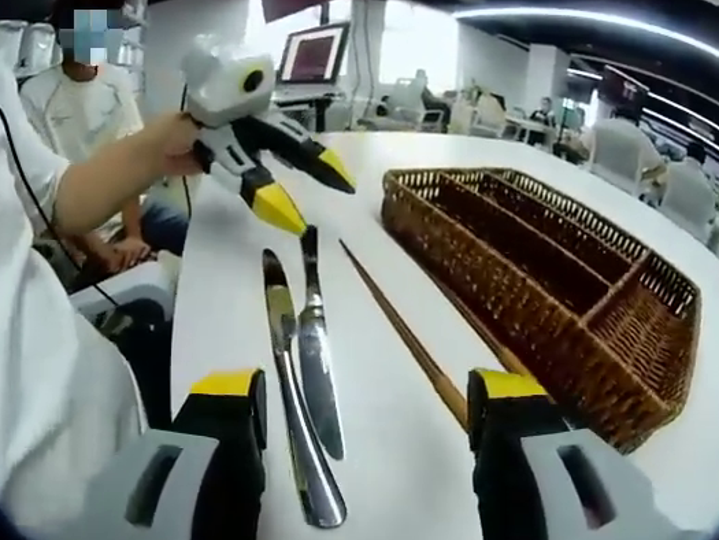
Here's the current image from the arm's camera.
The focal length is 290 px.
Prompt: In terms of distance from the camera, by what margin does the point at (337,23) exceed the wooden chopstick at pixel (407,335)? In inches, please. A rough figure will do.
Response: 18 in

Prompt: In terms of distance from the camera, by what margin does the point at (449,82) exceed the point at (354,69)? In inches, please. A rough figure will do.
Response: 21 in

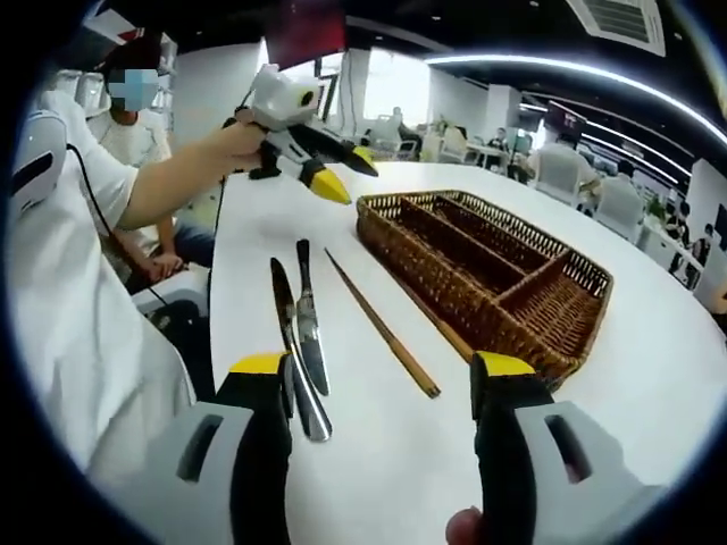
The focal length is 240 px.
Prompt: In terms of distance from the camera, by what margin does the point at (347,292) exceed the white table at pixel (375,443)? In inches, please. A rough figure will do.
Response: 5 in

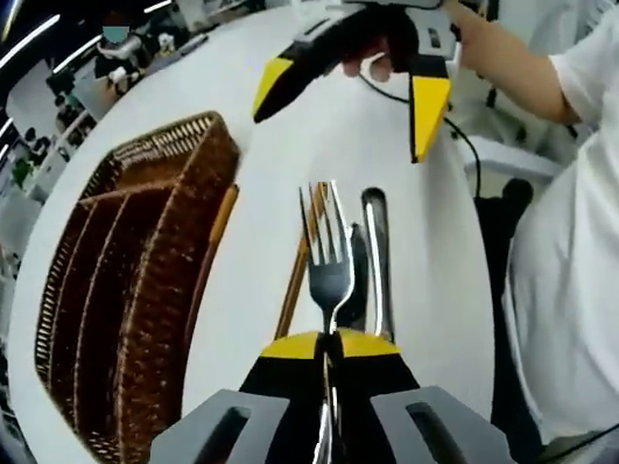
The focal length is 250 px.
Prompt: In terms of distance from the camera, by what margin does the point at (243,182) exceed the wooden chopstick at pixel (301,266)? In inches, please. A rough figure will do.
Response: 2 in

